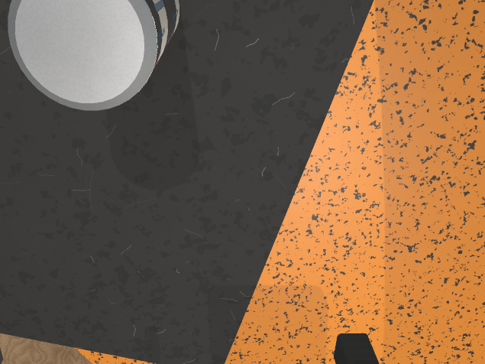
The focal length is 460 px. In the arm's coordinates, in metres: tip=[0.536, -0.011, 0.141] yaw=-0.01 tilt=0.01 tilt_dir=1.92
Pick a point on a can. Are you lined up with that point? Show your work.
Can: at (90, 47)
Spot straight below the gripper: (196, 112)
Gap right in the picture: about -0.034 m
Gap up in the picture: about 0.065 m
Picture right, in the arm's axes = (cos(yaw), sin(yaw)) = (cos(-0.01), sin(-0.01)) = (1.000, -0.010)
Picture up, in the arm's axes = (-sin(yaw), cos(yaw)) = (0.010, 1.000)
Move = gap right * picture right + gap up * picture up = -0.034 * (1.000, -0.010) + 0.065 * (0.010, 1.000) = (-0.033, 0.065) m
Target = tip + move = (0.536, -0.011) + (-0.033, 0.065) = (0.503, 0.054) m
Distance to move = sqrt((-0.033)^2 + 0.065^2) = 0.073 m
Lined up (within 0.02 m)? 0.073 >= 0.02, so no
